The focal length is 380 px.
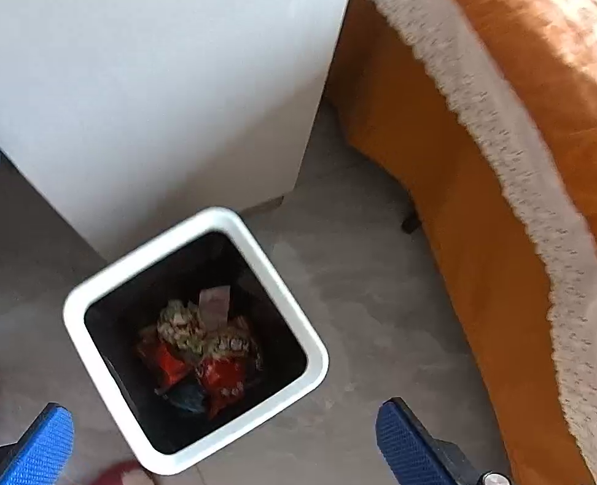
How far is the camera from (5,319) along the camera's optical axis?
0.547 metres

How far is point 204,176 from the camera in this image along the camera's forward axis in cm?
46.5

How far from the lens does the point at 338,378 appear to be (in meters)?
0.633

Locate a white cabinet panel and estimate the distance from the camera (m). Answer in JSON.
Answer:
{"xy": [134, 54], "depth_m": 0.243}

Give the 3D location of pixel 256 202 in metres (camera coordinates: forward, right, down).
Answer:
(0.622, -0.068, -0.067)

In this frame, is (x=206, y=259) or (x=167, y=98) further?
(x=206, y=259)

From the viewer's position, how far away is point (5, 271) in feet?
1.902

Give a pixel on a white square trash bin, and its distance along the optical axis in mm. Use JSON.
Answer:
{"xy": [275, 275], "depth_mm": 369}

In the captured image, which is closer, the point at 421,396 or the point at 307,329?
the point at 307,329

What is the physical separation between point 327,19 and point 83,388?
2.142ft

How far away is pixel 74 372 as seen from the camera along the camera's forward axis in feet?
1.784

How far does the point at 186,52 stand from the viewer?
27.2 cm

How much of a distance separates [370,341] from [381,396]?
0.342ft

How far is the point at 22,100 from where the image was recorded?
21.1 cm

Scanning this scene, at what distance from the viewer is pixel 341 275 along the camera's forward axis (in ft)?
2.309

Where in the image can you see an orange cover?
(564, 177)

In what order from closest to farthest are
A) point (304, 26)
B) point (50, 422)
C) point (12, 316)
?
point (50, 422)
point (304, 26)
point (12, 316)

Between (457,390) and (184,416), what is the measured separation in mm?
525

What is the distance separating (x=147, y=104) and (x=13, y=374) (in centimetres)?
57.3

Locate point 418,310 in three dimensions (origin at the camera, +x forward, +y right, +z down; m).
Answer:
(0.709, 0.240, 0.126)
